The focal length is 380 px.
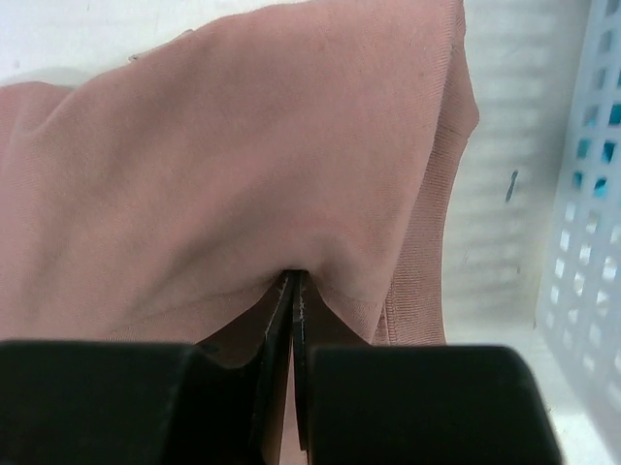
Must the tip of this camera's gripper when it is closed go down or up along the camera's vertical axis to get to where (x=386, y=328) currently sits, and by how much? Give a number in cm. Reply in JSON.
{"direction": "down", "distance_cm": 2.0}

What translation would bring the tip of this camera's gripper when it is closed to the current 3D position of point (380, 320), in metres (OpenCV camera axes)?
(0.034, 0.016, 0.004)

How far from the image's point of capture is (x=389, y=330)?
0.154m

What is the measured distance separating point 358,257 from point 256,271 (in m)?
0.039

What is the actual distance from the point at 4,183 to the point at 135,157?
0.162 ft

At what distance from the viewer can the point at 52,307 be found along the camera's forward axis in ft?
0.495

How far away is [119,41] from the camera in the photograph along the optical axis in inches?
4.77

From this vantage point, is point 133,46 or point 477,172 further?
point 477,172

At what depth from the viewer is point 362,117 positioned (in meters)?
0.127

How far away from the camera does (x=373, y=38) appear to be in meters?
0.118

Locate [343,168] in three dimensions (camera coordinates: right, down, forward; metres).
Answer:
(0.012, -0.025, 0.133)

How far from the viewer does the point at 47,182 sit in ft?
0.434

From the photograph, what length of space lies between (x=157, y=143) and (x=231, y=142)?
25 millimetres

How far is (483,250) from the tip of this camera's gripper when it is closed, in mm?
77

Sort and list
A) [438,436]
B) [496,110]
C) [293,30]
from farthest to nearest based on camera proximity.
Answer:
[496,110], [293,30], [438,436]

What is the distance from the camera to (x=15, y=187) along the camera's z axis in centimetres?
13.4

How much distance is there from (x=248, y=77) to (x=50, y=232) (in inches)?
3.68

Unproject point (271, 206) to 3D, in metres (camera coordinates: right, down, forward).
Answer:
(-0.014, -0.011, 0.137)

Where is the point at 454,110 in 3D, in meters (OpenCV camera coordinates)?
(0.050, -0.045, 0.133)

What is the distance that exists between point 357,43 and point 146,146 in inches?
3.08

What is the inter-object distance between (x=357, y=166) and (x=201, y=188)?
0.183ft

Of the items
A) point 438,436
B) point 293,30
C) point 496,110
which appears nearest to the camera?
point 438,436

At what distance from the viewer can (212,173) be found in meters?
0.134

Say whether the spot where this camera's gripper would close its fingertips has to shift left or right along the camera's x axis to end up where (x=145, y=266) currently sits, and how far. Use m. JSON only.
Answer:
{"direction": "left", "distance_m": 0.057}

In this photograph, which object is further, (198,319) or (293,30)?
(198,319)

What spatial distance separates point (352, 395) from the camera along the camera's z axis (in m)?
0.032
